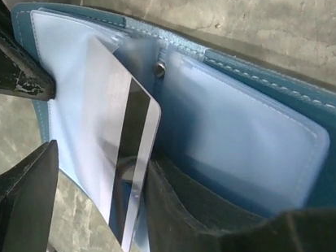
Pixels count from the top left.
(1) The pale grey credit card @ <111, 115> and the spot at pixel <334, 110>: which of them is farther from the lens?
Solution: The pale grey credit card @ <111, 115>.
(2) What distance is the teal-blue card holder @ <282, 140> from the camera at, in inches?
Solution: Around 4.3 inches.
(3) Depth estimate for the spot at pixel <10, 42>, please. (Unit: inches)
Solution: Around 6.1 inches.
(4) is the spot at pixel <8, 142> nearer to camera compared to the spot at pixel <322, 131>
(yes/no)
Solution: No.
(5) How much further away from here is the spot at pixel <146, 122> than the spot at pixel <284, 46>, in inches?
Solution: Around 0.9 inches.
(6) What's the z-distance of the spot at pixel <228, 4> from the camera, in inches?
Solution: Around 4.6 inches.
